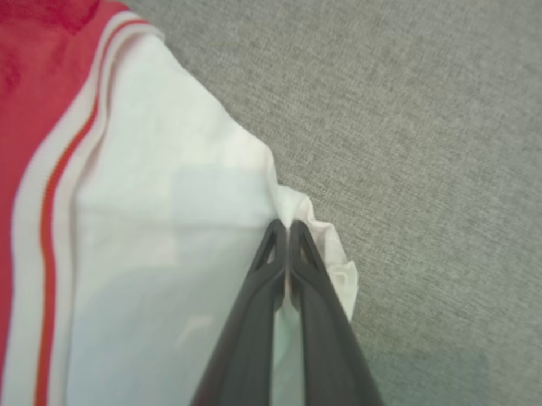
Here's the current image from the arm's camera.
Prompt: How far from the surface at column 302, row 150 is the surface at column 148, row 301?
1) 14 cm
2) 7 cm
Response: 2

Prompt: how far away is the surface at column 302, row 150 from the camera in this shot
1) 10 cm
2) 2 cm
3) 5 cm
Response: 1

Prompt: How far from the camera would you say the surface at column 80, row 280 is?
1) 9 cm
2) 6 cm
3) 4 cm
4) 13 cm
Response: 1

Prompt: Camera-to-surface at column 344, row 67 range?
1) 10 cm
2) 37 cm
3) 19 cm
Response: 1

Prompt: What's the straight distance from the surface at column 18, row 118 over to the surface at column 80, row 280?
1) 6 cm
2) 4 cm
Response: 1

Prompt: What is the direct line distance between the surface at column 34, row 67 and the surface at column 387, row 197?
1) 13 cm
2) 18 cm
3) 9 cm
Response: 1

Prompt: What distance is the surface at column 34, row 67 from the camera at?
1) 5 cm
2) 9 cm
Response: 2

